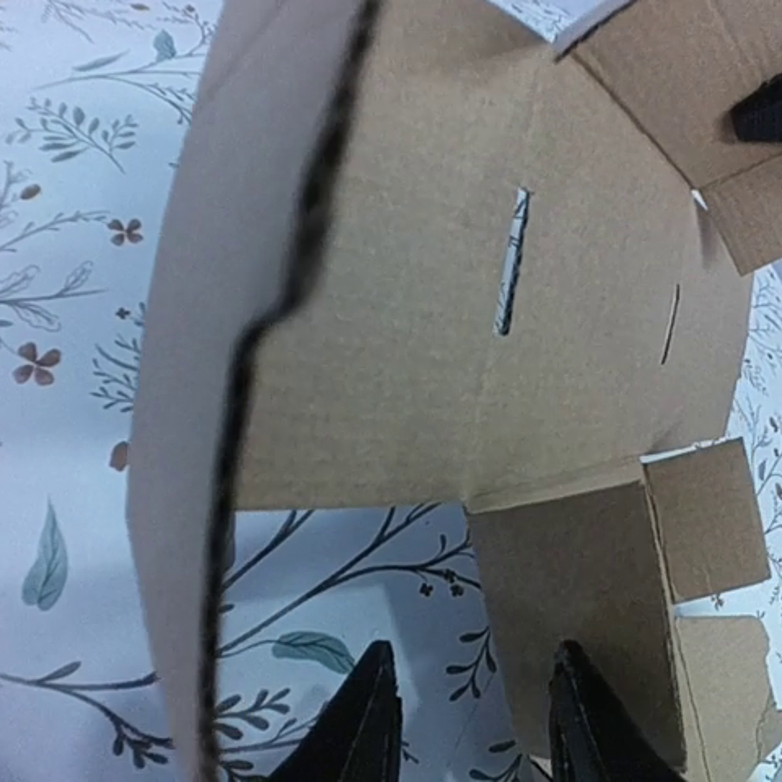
### How far does the hand have to reach forward to get level with the plain brown cardboard paper box at <390, 398> in mm? Leave out the unit.
22

### Give me the in-plane correction for aiming the gripper at the plain brown cardboard paper box at <390, 398>. In mm, please. Leave out the unit. Use signs: + is right and up.
(-15, +45)

